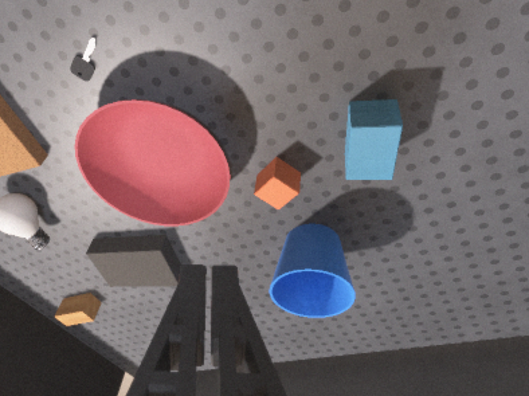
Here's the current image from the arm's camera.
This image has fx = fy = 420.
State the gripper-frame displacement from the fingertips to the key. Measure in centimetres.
left 11.9 cm, up 2.1 cm, forward 31.0 cm
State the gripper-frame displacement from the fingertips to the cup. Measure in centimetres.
right 12.3 cm, down 23.7 cm, forward 31.1 cm
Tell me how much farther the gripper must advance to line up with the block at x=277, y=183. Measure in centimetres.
28.1 cm
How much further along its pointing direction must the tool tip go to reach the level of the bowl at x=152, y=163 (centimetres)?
33.6 cm
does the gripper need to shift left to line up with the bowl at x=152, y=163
yep
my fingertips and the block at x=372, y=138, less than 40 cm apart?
yep
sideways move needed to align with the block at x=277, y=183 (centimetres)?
right 6.5 cm
